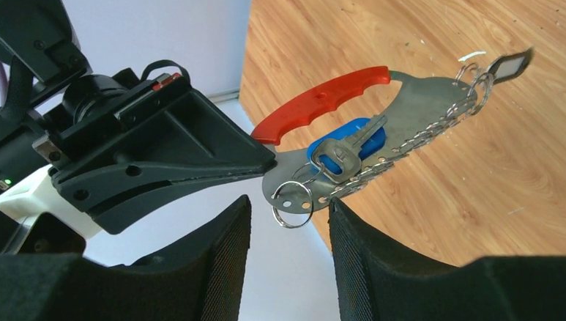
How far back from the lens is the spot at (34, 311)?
3.1 centimetres

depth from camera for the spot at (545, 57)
30.7 centimetres

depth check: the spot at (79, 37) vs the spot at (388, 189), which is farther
The spot at (79, 37)

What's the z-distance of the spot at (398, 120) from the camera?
17.7 centimetres

